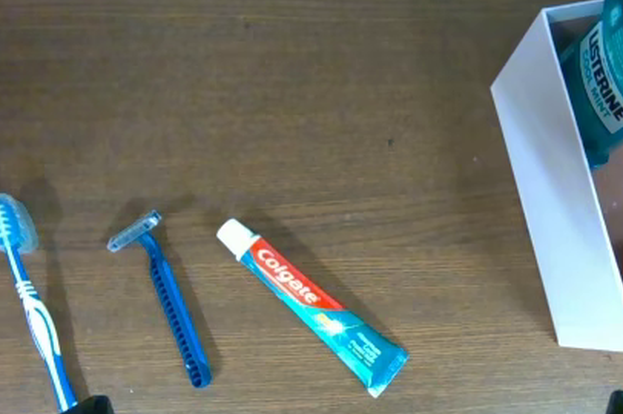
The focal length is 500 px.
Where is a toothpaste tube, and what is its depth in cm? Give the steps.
Pixel: (369, 353)
Edge pixels: (234, 219), (393, 377)
Size in pixels = sqrt((393 - 234)^2 + (377 - 219)^2) = 224 px
True size ≈ 14.2 cm
Distance = focal length * true size / size in pixels = 500 * 14.2 / 224 = 31.7 cm
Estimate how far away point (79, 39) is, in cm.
35.0
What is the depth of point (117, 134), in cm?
34.0
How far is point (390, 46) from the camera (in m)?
0.362
